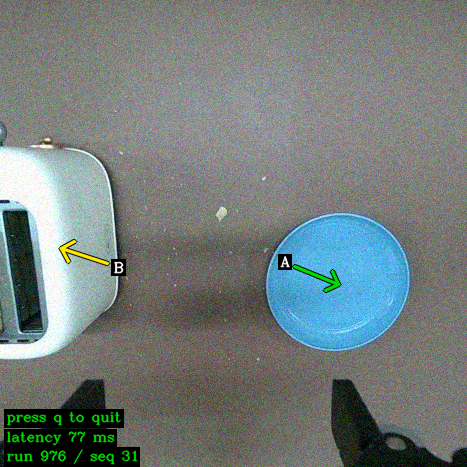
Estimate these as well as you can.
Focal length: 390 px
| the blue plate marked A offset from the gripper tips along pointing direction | 0.385m |
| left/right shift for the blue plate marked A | 0.145m to the right |
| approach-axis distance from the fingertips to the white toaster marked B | 0.228m |
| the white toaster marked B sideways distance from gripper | 0.175m to the left |
